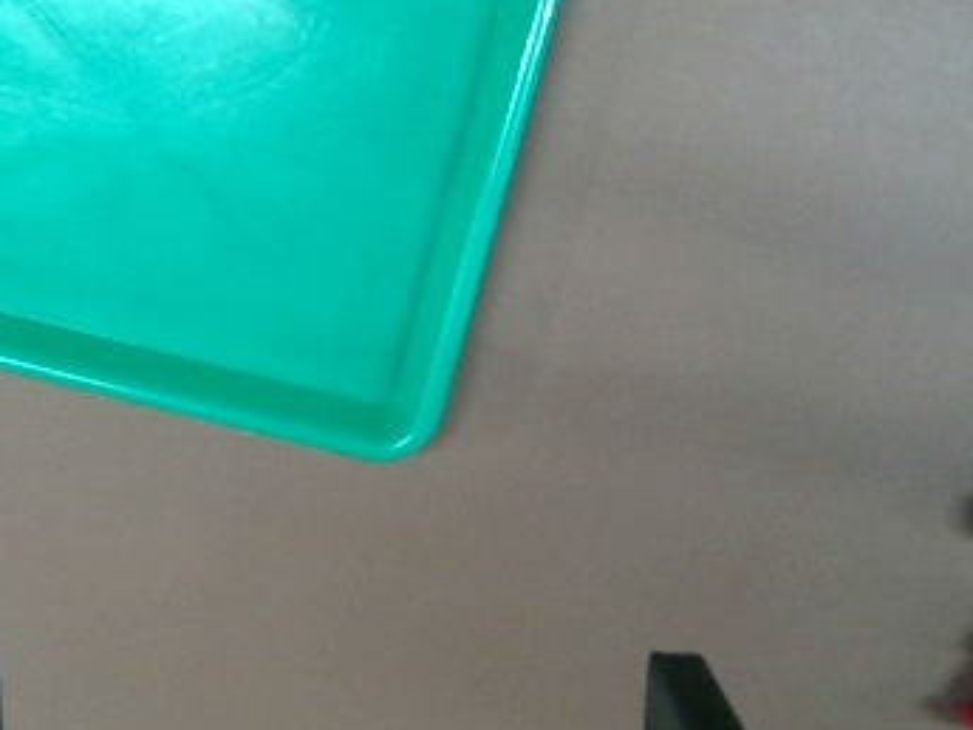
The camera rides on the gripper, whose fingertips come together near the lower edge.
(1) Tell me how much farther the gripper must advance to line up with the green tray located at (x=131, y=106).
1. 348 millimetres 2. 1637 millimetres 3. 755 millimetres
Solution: 1.
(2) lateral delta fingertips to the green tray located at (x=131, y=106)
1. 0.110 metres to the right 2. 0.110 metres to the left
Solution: 2.
